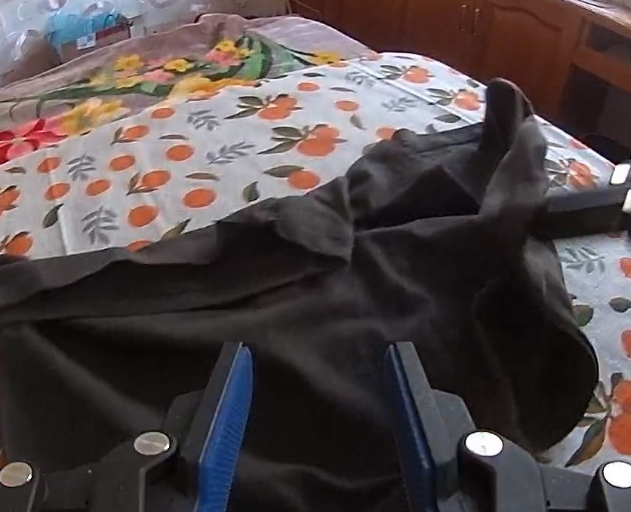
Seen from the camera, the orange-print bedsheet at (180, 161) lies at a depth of 314 mm.
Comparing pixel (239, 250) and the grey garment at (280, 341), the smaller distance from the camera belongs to the grey garment at (280, 341).
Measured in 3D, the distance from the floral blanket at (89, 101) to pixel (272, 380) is 985 mm.
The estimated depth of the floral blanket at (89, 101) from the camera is 929 mm.
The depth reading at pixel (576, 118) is 1324 mm.
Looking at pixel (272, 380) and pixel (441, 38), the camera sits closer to pixel (272, 380).
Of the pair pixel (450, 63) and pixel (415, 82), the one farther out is pixel (450, 63).
